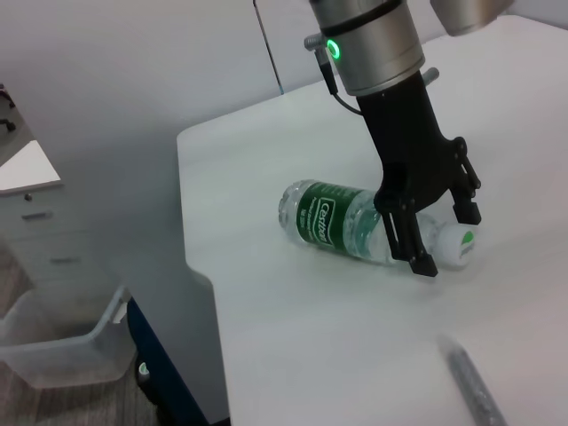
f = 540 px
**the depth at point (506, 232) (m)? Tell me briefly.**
In camera coordinates, point (506, 232) has a depth of 0.462m.

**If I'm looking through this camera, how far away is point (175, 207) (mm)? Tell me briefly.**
The z-distance from the camera to point (175, 207) is 957mm.

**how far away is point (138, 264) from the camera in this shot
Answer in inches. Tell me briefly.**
Point (138, 264) sits 39.9in from the camera.

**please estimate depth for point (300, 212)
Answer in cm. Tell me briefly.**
The z-distance from the camera to point (300, 212) is 48.9cm.

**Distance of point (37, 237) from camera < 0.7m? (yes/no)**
no

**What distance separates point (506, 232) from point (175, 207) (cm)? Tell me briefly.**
The real-world distance between point (506, 232) and point (175, 207) is approximately 63.0cm.

